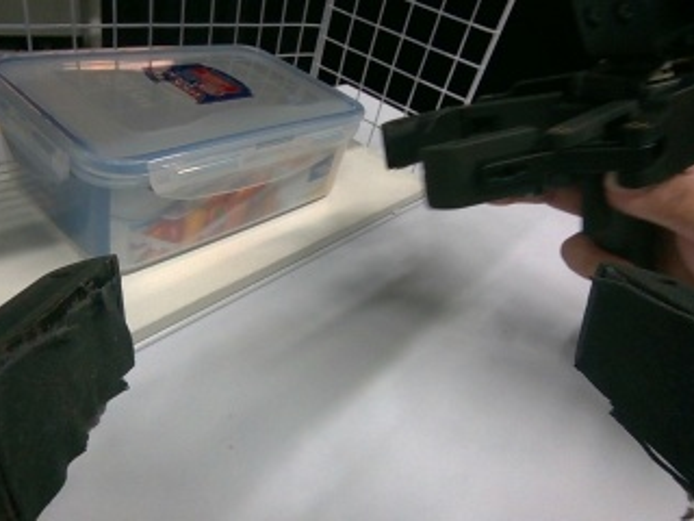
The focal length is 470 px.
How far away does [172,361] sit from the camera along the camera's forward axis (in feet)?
0.708

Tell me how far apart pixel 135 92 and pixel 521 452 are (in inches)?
10.52

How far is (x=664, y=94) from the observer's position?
0.179 metres

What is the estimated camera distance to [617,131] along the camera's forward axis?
174 mm

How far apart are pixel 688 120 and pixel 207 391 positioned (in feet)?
0.722

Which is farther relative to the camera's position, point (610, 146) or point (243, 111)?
point (243, 111)

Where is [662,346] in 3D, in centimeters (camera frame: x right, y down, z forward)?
(5.1, 1.4, 8.0)

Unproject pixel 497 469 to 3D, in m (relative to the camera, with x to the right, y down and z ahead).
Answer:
(0.069, 0.097, 0.224)

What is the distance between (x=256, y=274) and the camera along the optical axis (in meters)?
0.270

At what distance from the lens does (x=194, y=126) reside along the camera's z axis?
0.226 m

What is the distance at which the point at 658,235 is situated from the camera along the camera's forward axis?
232 mm

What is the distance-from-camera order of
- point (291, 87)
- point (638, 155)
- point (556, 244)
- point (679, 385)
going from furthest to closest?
point (556, 244), point (291, 87), point (638, 155), point (679, 385)

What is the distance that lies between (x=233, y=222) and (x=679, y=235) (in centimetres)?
22.1

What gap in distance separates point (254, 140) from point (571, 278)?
27.9 cm

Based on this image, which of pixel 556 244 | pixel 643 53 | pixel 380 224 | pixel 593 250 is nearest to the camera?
pixel 643 53

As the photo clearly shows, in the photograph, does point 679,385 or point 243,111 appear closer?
point 679,385

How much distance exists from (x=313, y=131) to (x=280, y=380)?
0.467 ft

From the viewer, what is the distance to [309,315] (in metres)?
0.267

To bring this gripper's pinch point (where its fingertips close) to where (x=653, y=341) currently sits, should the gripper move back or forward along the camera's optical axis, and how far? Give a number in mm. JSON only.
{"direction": "back", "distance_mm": 33}

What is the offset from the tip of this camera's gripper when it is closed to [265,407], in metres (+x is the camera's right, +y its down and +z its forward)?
(-0.037, 0.059, 0.098)

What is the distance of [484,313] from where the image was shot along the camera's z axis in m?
0.318

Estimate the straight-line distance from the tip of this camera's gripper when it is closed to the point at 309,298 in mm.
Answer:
167

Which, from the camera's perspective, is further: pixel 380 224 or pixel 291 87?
pixel 380 224

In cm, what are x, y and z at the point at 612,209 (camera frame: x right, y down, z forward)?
(12.2, -2.3, 22.6)

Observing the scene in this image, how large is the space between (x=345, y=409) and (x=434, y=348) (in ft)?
0.248

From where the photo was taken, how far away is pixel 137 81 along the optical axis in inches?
9.81

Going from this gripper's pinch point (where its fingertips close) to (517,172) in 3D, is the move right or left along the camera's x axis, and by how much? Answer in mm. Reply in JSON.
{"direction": "right", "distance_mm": 61}
